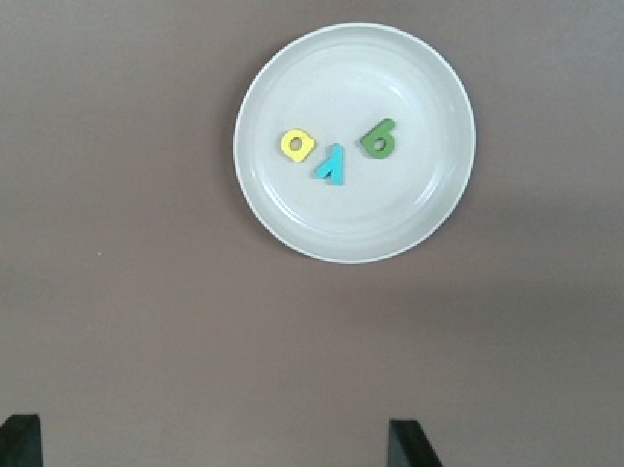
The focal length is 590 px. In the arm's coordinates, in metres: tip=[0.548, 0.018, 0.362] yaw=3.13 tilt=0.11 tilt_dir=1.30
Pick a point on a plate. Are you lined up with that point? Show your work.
Plate: at (344, 196)
Going straight down, the gripper lands at: (253, 198)
Error right in the image ≈ 0.078 m
Error up in the image ≈ -0.001 m
Image right, in the arm's axes = (cos(yaw), sin(yaw)) = (cos(3.13), sin(3.13)) = (-1.000, 0.012)
Image up, in the arm's axes = (-sin(yaw), cos(yaw)) = (-0.012, -1.000)
Move = error right × image right + error up × image up = 0.078 × (-1.000, 0.012) + (-0.001) × (-0.012, -1.000) = (-0.078, 0.002) m
Goal = tip + move = (0.548, 0.018) + (-0.078, 0.002) = (0.470, 0.020) m
Length of the move = √((-0.078)² + 0.002²) = 0.078 m
Lined up (within 0.02 m)? 0.078 ≥ 0.02, so no
